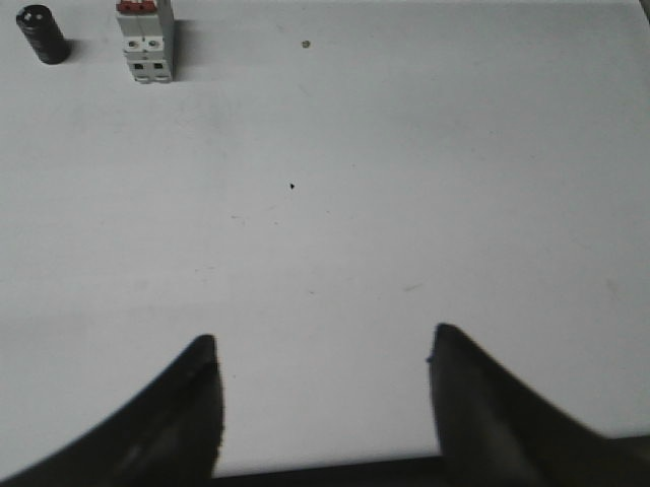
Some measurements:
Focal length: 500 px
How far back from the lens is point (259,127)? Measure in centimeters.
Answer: 47.3cm.
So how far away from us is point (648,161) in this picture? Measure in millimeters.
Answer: Close to 489mm.
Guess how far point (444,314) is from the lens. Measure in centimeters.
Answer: Around 41.0cm.
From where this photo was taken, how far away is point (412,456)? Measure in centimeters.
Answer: Maybe 36.4cm.
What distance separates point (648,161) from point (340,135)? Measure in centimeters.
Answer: roughly 30.0cm
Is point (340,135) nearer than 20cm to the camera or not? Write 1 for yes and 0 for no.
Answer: 0
